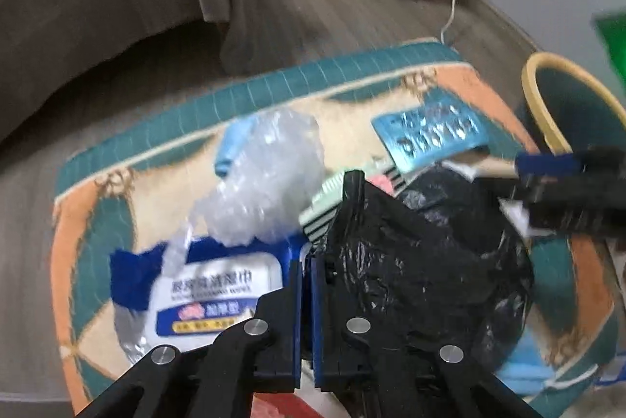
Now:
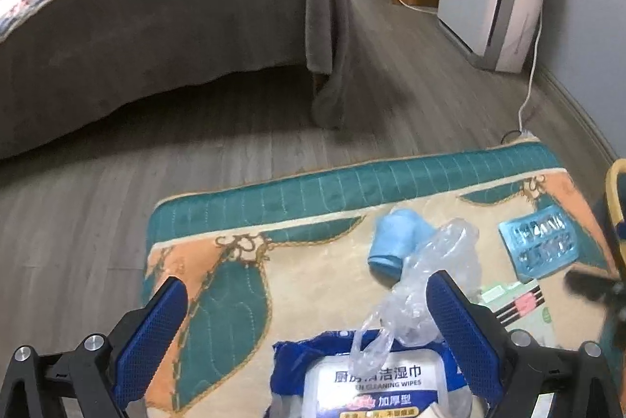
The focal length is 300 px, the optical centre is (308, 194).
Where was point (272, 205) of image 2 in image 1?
[138, 141]
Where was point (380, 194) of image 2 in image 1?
[233, 109]
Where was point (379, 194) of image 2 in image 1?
[232, 110]
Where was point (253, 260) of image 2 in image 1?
[122, 192]
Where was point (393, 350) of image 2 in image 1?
[226, 255]
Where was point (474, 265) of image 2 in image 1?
[305, 154]
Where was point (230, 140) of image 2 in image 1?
[148, 104]
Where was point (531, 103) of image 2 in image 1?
[458, 24]
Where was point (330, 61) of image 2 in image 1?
[226, 9]
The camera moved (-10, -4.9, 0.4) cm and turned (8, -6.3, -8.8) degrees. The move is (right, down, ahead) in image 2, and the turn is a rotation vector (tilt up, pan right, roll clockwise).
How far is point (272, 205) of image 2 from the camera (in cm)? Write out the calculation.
In image 1: (138, 141)
Lens distortion: too large to triangulate
Estimated depth ≈ 28.2 cm
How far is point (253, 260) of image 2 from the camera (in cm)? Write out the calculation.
In image 1: (122, 192)
Lens distortion: too large to triangulate
Estimated depth ≈ 25.6 cm
